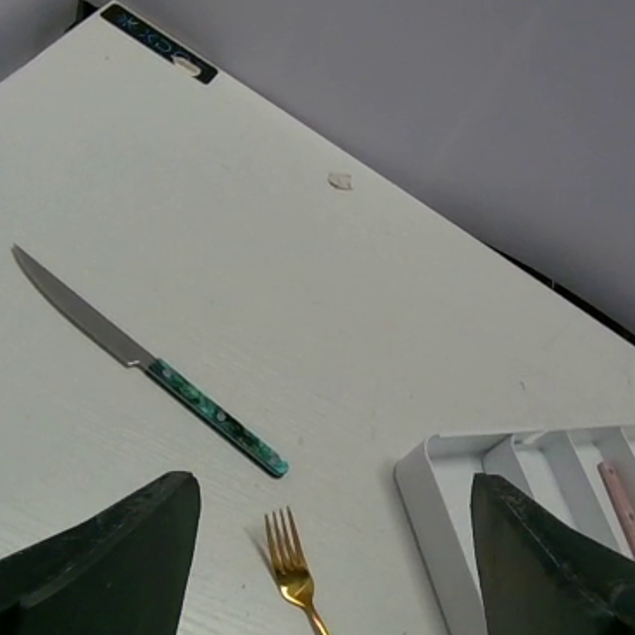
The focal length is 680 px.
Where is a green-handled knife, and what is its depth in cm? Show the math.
Pixel: (68, 302)
Edge pixels: (17, 263), (285, 473)
Apparent span = sqrt((285 - 17)^2 + (473 - 263)^2) = 340 px
True span: about 22.5 cm
Depth = focal length * true span / apparent span = 680 * 22.5 / 340 = 45.0 cm
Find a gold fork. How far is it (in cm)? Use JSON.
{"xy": [287, 553], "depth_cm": 43.5}
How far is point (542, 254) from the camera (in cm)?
77.5
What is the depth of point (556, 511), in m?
0.579
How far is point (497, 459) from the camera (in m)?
0.549
